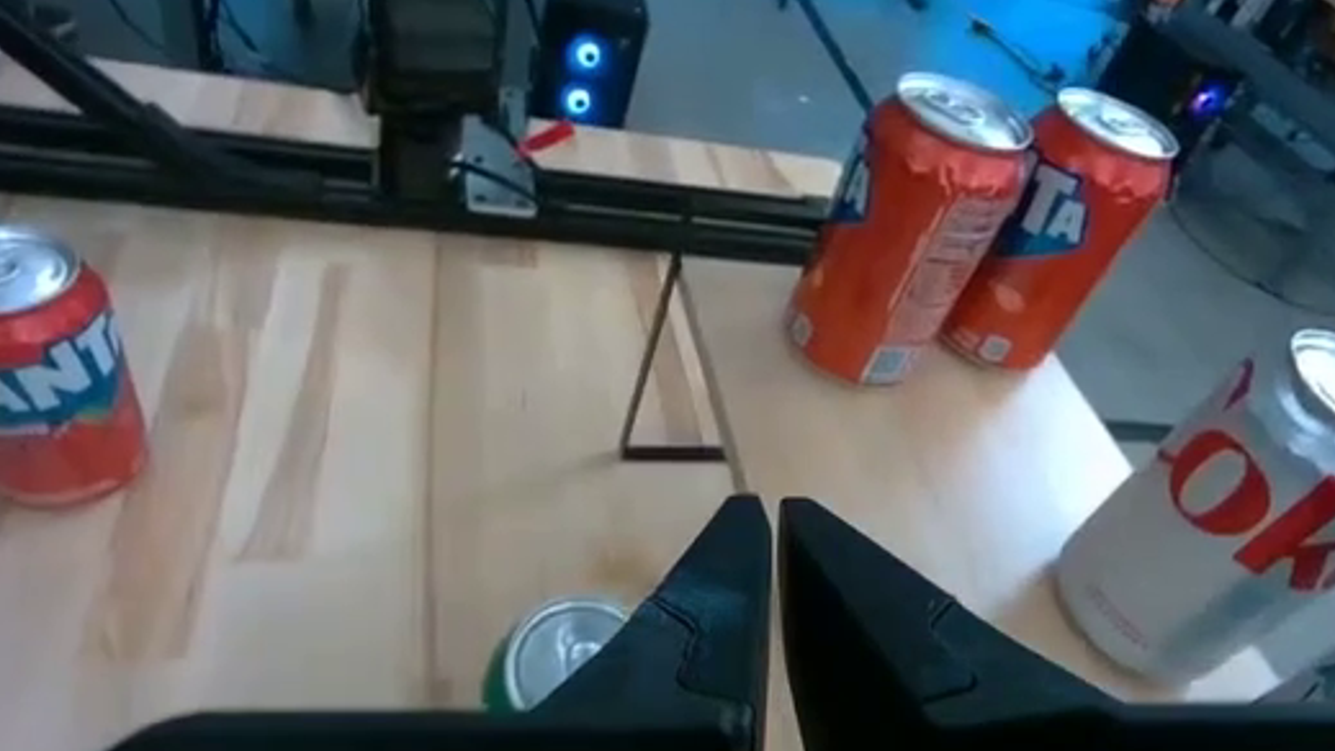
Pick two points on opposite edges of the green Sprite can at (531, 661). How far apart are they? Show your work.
True size ≈ 4.9 cm
Edge pixels: (485, 702), (601, 600)
Apparent size = sqrt((601 - 485)^2 + (702 - 600)^2) = 154 px
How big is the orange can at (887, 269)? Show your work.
True size ≈ 12.7 cm
Edge pixels: (836, 373), (979, 88)
Apparent size = sqrt((979 - 836)^2 + (373 - 88)^2) = 319 px
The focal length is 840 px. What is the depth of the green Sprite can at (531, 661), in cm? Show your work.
Depth = focal length * true size / apparent size = 840 * 4.9 / 154 = 26.7 cm
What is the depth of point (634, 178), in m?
0.689
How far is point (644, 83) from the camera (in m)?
2.803
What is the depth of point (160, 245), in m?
0.530
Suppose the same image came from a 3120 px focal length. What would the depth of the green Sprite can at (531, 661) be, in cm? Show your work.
Depth = focal length * true size / apparent size = 3120 * 4.9 / 154 = 99.3 cm
